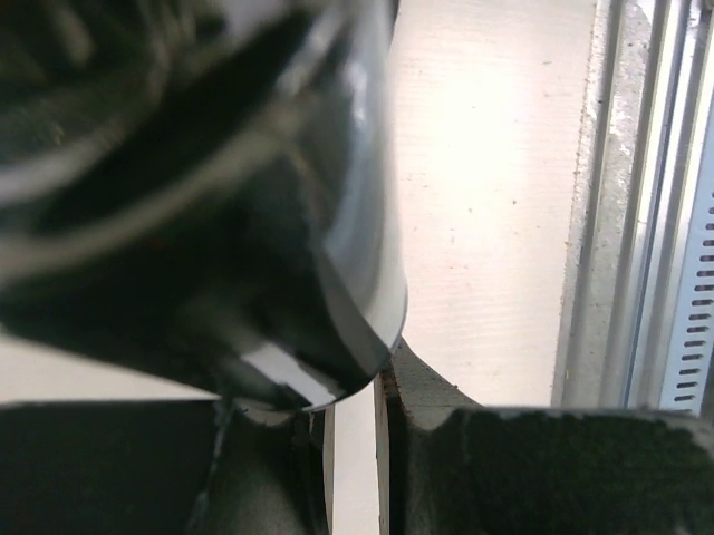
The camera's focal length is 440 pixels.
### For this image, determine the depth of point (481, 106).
25.8 cm

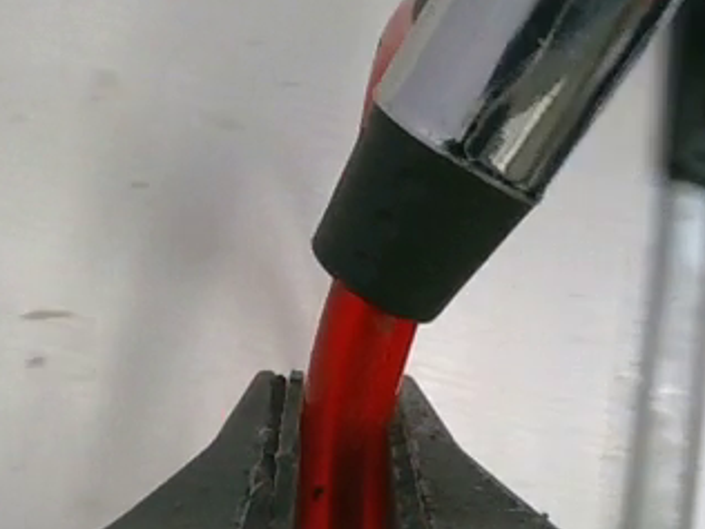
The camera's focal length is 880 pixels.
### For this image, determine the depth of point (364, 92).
35.6 cm

